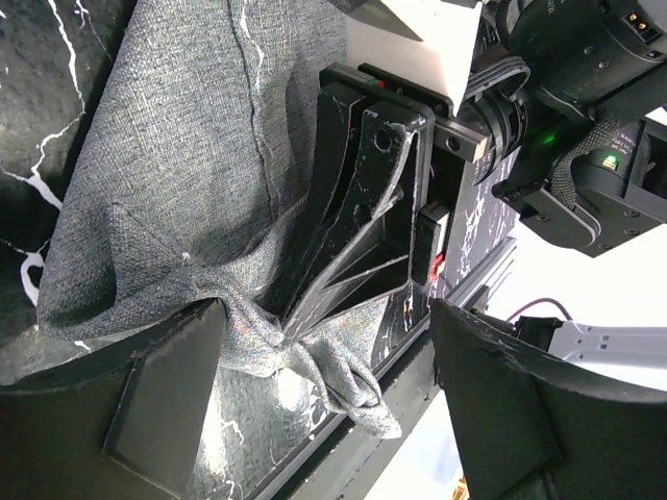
> Is the cloth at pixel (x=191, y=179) leftward or rightward of the gripper? Answer in JSON.
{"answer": "left"}
> How far ahead, along the approach direction, is the cloth from the gripper fingers? Measure in cm. Answer in JSON.
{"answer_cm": 4.9}
